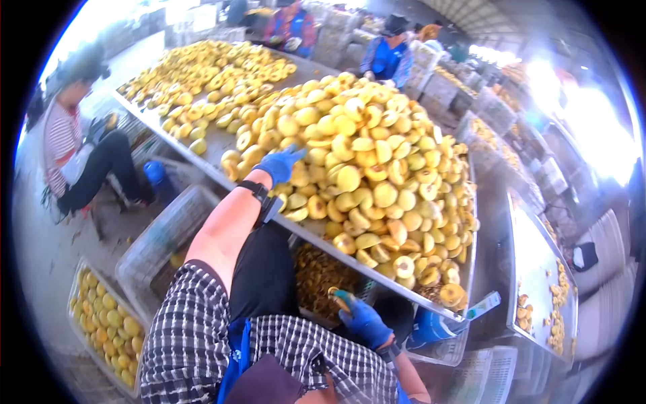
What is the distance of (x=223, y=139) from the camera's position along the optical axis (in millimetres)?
699

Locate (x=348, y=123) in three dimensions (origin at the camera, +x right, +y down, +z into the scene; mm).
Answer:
(55, -244, 560)

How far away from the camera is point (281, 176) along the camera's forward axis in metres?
0.482

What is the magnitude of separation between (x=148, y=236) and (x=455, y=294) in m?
1.088

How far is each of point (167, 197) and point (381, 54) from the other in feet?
5.644

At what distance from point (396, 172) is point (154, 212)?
119.5cm

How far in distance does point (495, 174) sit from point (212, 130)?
71.19 inches

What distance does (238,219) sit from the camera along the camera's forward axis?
0.363 meters

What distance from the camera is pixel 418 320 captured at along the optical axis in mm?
696

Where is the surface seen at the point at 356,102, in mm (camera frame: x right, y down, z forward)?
(83, -317, 558)

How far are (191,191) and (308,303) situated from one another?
0.644m

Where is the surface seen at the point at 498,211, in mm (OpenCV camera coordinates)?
(1316, 20, 1212)

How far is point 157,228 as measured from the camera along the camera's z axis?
601 millimetres

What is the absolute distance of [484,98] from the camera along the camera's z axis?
70.92 inches

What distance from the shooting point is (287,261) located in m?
0.535

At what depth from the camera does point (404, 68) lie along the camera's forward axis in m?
1.179

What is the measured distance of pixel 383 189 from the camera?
559 mm

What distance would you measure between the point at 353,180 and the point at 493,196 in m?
1.418
